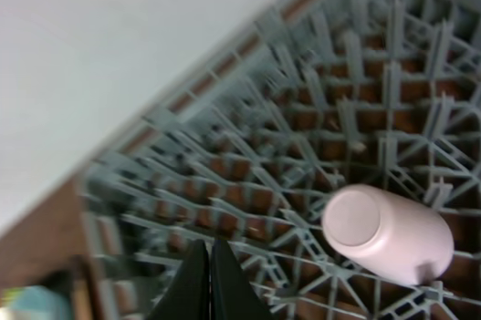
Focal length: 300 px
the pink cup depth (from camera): 8.4in
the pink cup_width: 2.5in
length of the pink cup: 4.3in
